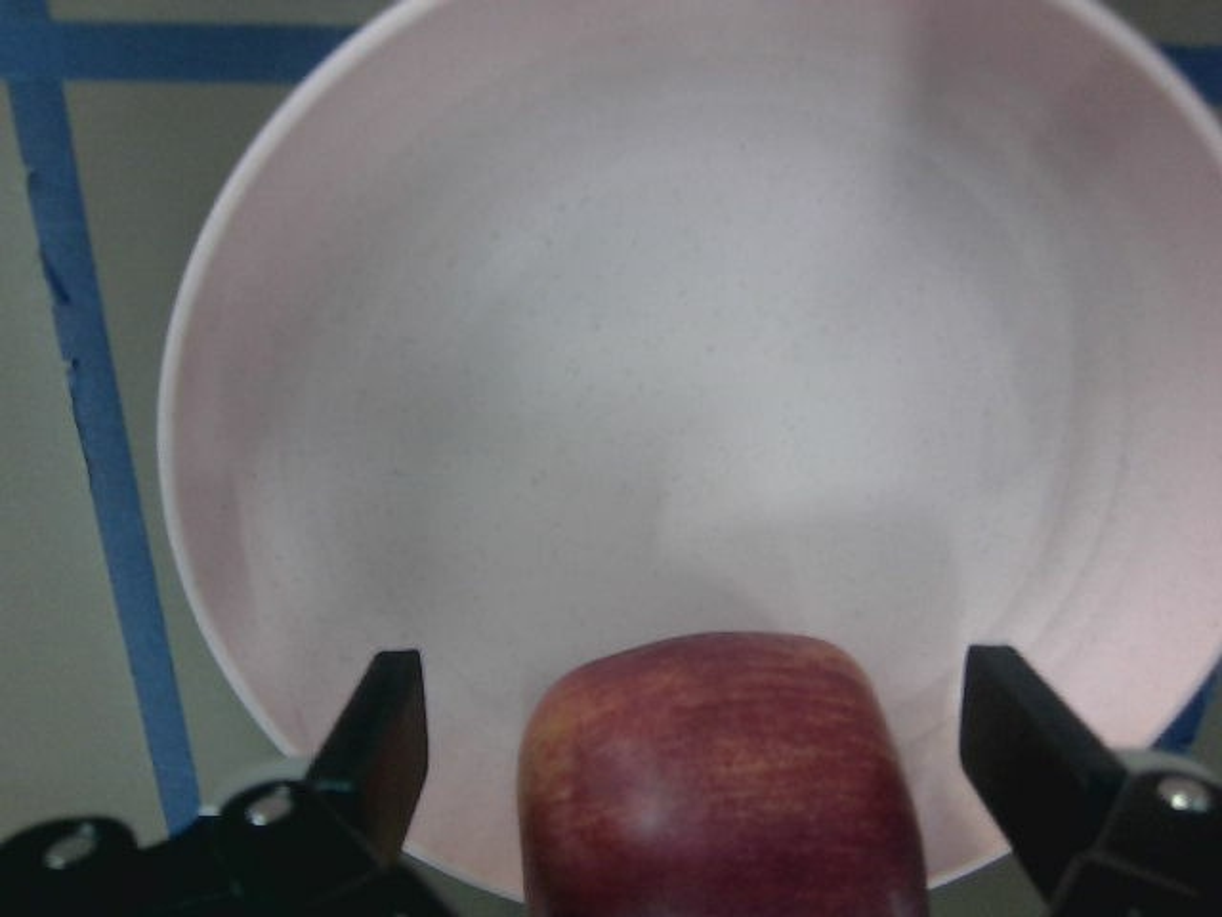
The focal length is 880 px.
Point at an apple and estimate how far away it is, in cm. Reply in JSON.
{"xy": [716, 795], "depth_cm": 11.5}
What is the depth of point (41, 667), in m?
0.190
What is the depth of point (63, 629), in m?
0.186
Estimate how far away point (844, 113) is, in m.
0.144
